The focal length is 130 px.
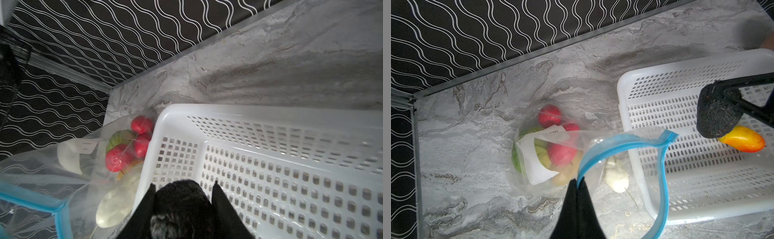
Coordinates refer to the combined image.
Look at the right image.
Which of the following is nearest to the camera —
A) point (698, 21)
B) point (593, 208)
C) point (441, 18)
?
point (593, 208)

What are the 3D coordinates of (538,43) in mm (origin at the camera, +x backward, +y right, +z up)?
(-431, -129, 204)

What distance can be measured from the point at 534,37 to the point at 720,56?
463 mm

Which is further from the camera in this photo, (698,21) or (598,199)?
(698,21)

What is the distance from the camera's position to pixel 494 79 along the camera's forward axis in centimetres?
40.1

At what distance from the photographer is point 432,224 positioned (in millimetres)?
318

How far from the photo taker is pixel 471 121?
0.374 m

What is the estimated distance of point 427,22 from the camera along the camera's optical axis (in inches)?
11.20

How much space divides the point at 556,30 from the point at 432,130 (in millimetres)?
442

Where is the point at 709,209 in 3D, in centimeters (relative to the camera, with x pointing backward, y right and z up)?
(-22.1, 21.4, -15.0)

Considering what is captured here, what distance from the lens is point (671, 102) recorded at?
365 mm

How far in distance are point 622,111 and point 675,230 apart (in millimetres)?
287

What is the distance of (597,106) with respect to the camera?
14.71 inches

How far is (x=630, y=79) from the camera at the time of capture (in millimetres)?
284

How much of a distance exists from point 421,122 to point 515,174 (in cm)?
31.1

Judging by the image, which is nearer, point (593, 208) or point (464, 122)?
point (593, 208)

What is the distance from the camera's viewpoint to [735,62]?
0.296 meters
